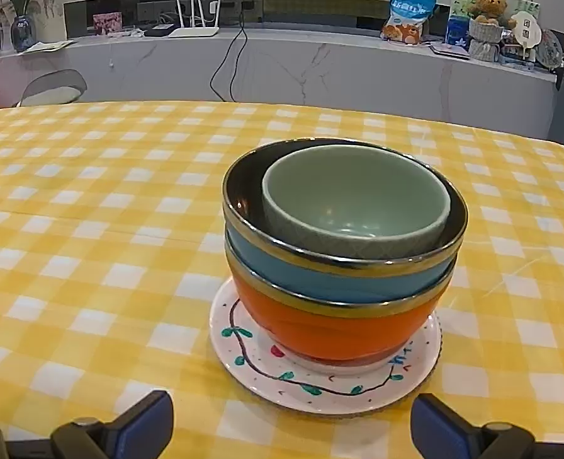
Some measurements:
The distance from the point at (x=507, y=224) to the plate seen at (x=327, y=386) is 0.243 meters.
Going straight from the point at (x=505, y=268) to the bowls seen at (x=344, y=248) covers 0.192 meters.
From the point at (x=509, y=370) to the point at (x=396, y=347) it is 0.080 meters.
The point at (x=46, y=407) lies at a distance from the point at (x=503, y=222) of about 0.369 meters.
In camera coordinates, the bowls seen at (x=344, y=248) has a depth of 0.191 meters.
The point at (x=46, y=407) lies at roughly 0.212 meters from the camera.
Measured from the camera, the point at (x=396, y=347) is 0.220 meters away.
